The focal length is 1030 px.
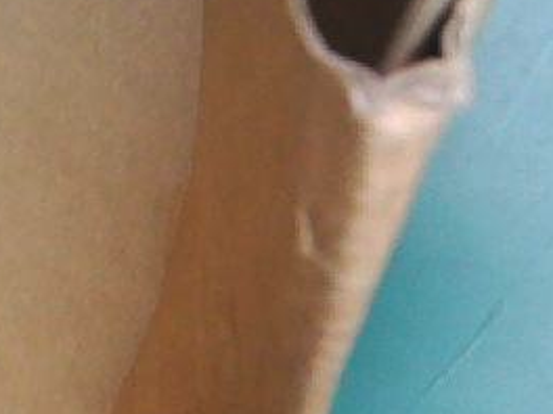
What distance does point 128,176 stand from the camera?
0.216 m

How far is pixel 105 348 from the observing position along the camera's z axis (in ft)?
0.721

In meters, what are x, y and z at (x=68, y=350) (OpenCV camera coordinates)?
(-0.045, 0.031, 0.220)

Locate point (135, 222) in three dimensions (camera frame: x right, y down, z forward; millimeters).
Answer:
(-30, 3, 217)

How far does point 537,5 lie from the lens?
0.725 feet

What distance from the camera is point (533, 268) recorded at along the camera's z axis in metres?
0.224

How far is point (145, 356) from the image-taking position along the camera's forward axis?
0.217 meters

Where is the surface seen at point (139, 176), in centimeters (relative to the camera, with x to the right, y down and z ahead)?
(-2.9, -0.6, 21.6)

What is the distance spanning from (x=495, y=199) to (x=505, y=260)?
1.3 centimetres

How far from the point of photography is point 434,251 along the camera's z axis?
225 millimetres

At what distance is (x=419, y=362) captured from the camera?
226 millimetres

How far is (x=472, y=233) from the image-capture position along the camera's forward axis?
0.224 meters

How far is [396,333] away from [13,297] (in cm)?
8.3

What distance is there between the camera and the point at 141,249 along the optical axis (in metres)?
0.218
